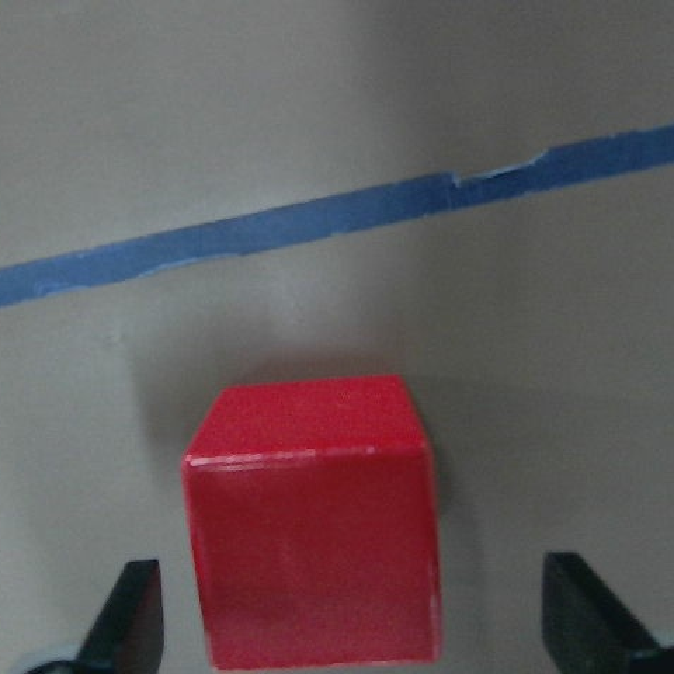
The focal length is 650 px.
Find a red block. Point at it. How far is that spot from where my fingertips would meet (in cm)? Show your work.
Where the fingertips would meet: at (347, 573), depth ~ 16.0 cm
Red block: at (311, 473), depth ~ 12.6 cm
Ahead = object depth - fingertip depth = 12.6 - 16.0 = -3.4 cm
Right of the fingertips ~ -1.0 cm
Down from the fingertips ~ -3.1 cm
Straight-line distance = sqrt(ahead**2 + right**2 + down**2) = sqrt((-3.4)**2 + (-1.0)**2 + (-3.1)**2) = 4.7 cm
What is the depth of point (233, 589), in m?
0.131
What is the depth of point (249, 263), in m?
0.168
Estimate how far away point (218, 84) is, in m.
0.159
